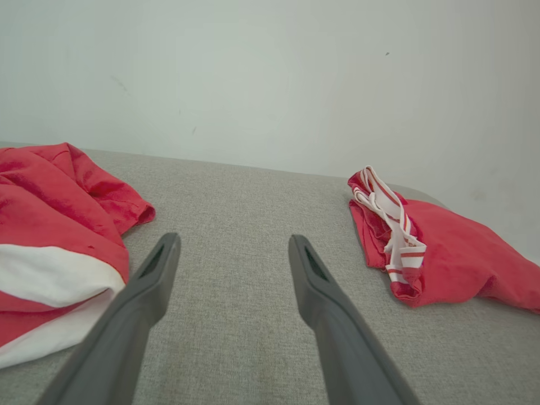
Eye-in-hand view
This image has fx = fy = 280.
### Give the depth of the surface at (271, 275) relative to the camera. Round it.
23 cm

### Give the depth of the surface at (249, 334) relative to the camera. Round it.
19 cm

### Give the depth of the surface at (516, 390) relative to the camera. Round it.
20 cm

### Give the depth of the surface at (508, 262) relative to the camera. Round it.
28 cm

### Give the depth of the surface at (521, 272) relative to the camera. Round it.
27 cm

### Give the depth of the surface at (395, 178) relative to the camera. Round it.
69 cm

